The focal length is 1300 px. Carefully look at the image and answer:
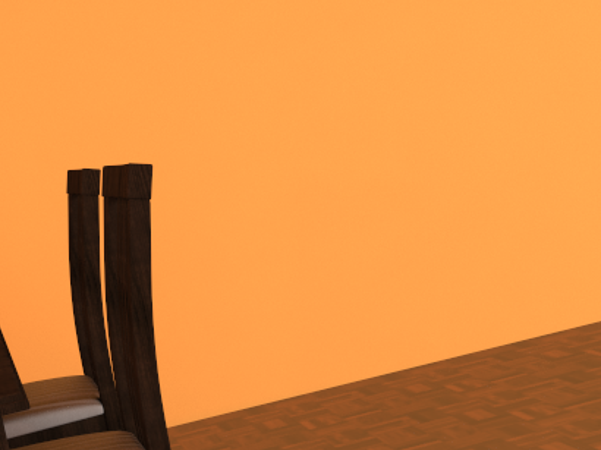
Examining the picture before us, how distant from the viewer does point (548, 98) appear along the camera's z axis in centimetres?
403

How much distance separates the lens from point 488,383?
357 centimetres

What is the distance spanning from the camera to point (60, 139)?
364cm

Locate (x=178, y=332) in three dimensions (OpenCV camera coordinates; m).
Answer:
(-0.36, 0.31, 3.75)

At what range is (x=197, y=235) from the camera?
3758mm

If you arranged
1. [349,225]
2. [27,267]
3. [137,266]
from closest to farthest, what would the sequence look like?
[137,266] < [27,267] < [349,225]

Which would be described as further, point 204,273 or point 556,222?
point 556,222

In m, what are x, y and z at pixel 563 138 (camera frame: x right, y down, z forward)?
(0.79, -0.26, 4.05)

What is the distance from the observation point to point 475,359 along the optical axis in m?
3.89

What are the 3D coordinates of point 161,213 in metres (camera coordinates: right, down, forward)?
(-0.40, -0.03, 3.73)

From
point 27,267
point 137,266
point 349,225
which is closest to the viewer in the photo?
point 137,266

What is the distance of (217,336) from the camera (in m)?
3.78

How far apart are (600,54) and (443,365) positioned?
1070 millimetres

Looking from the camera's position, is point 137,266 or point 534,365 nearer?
point 137,266

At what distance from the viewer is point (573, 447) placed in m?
2.84

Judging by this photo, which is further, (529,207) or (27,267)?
(529,207)

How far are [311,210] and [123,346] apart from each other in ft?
6.52

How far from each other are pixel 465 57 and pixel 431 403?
110 cm

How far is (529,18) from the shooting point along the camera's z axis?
4011 mm

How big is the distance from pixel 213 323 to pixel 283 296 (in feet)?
0.73

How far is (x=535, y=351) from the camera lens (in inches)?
152

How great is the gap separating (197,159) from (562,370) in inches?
46.0

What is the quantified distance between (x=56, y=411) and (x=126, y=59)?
1675 millimetres
